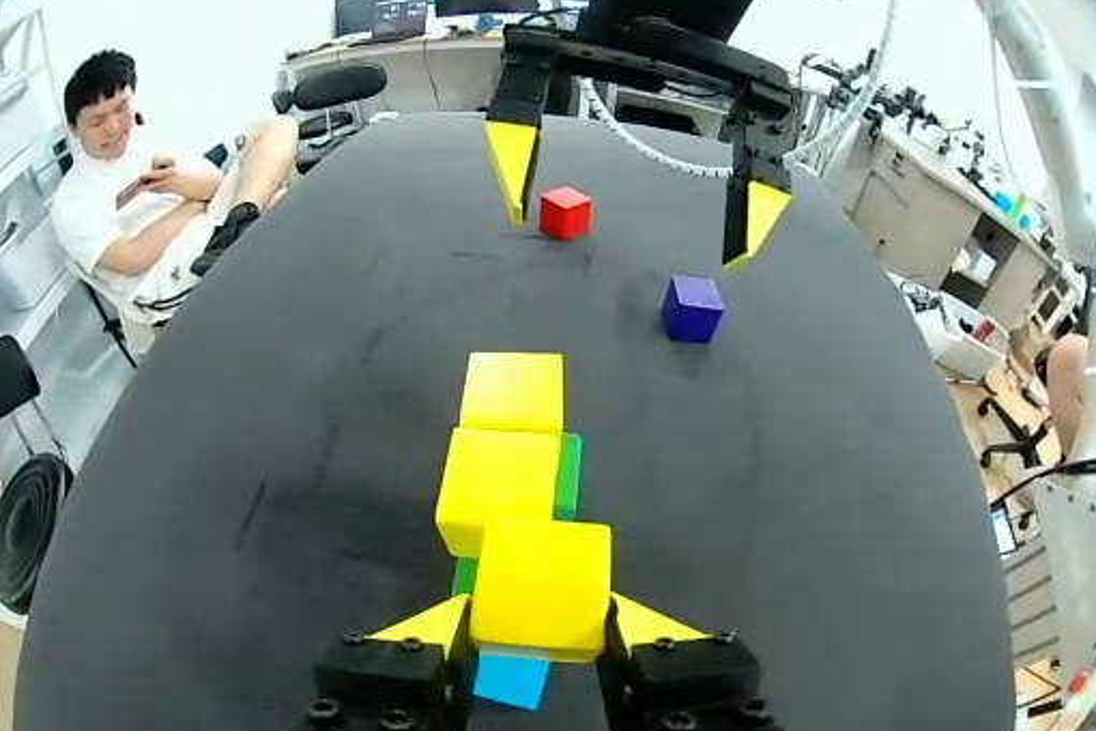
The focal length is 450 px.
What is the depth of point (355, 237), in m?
0.345
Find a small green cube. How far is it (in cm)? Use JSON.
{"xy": [574, 463], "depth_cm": 16.0}
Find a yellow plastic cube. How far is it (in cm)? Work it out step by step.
Location: (512, 392)
Edge pixels: (465, 392), (561, 392)
Size in the image = 561 - 465 = 96 px
True size: about 3.0 cm
Distance = focal length * true size / size in the image = 450 * 3.0 / 96 = 14.1 cm
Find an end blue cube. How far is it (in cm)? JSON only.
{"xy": [695, 306], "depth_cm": 25.8}
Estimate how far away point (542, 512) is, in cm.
11.7
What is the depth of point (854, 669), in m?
0.163
